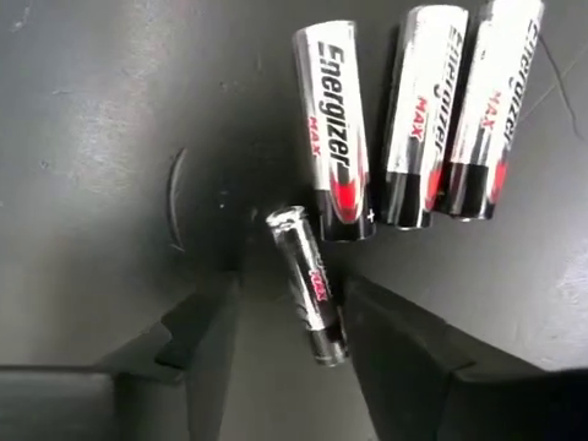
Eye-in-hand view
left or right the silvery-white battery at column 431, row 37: right
